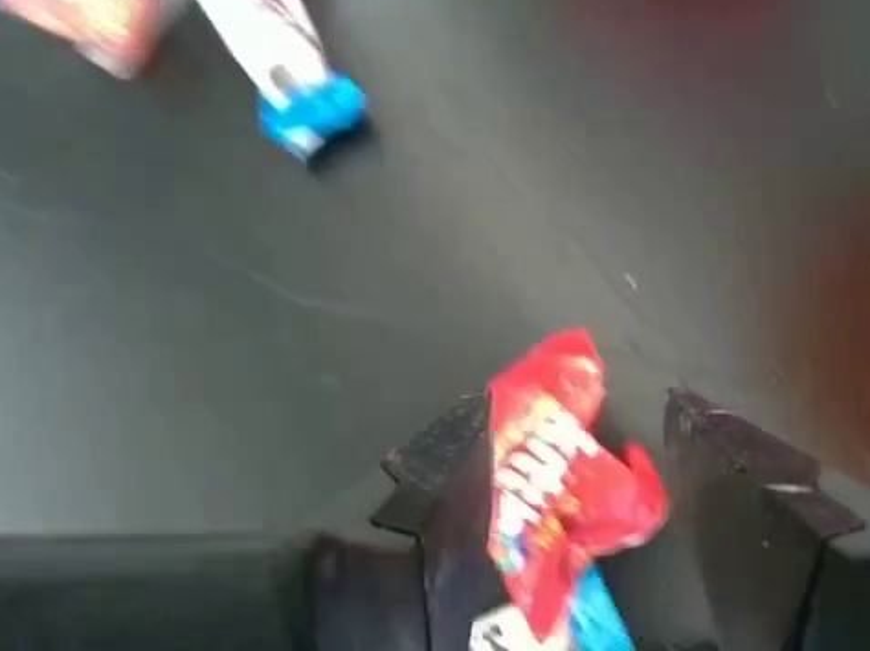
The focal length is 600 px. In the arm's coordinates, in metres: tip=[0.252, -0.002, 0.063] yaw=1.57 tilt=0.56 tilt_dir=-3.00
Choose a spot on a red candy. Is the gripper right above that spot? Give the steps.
Red candy: pixel (577, 510)
Where the gripper would land: (582, 424)
Offset right in the picture ≈ -0.002 m
Offset up in the picture ≈ -0.021 m
Picture right, in the arm's axes = (cos(yaw), sin(yaw)) = (cos(1.57), sin(1.57)) = (0.001, 1.000)
Picture up, in the arm's axes = (-sin(yaw), cos(yaw)) = (-1.000, 0.001)
Move = offset right × picture right + offset up × picture up = -0.002 × (0.001, 1.000) + (-0.021) × (-1.000, 0.001) = (0.021, -0.002) m
New position = tip + move = (0.252, -0.002) + (0.021, -0.002) = (0.273, -0.004) m
Distance to move = √(0.021² + (-0.002)²) = 0.021 m
Lined up (within 0.02 m)? 0.021 ≥ 0.02, so no
